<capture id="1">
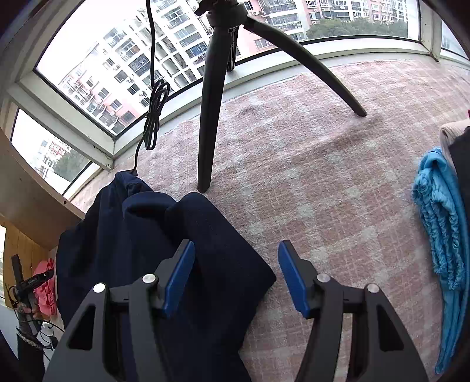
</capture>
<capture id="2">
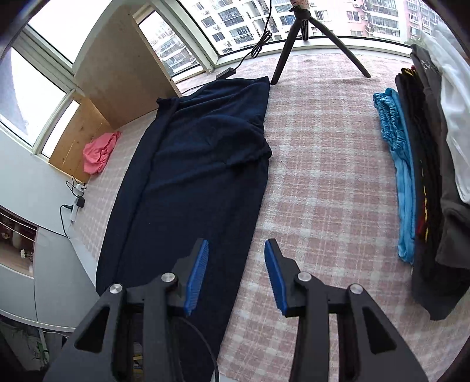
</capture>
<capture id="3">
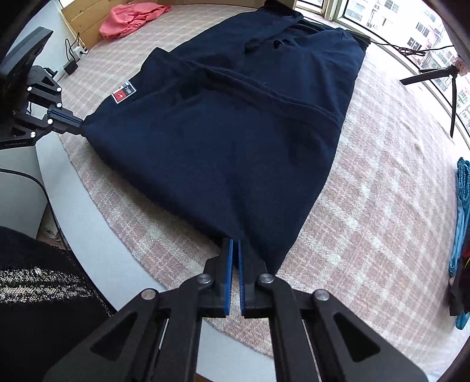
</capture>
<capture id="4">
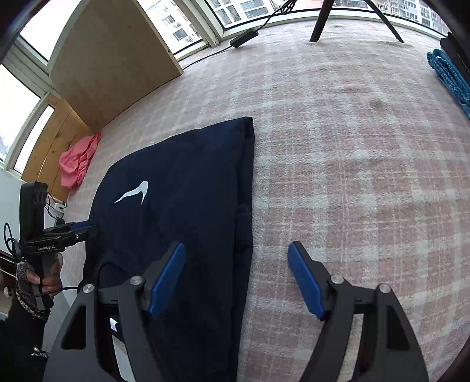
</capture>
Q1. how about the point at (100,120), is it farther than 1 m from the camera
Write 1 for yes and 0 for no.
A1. 0

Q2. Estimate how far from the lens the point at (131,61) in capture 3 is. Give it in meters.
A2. 0.247 m

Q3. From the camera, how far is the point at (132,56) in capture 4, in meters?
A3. 0.313 m

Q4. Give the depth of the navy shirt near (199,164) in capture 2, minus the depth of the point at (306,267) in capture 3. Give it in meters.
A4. 0.173 m

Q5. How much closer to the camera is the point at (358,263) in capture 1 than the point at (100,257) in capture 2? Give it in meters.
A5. 0.240 m

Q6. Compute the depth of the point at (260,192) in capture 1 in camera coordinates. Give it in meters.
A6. 0.182 m

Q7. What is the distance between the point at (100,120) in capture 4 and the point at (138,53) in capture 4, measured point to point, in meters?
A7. 0.360 m

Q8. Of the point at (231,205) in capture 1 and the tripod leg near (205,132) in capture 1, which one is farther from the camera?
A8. the point at (231,205) in capture 1

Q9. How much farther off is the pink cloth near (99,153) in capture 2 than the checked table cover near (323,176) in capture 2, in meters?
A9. 0.399 m

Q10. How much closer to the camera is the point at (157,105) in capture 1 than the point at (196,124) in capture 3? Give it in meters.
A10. 0.027 m

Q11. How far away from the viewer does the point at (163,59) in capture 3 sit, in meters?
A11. 0.203 m

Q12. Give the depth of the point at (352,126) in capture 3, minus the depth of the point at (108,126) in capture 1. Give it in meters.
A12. -0.129 m

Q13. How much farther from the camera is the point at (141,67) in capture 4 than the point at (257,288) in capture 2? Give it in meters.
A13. 0.144 m

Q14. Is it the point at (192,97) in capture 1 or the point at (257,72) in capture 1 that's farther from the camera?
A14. the point at (192,97) in capture 1

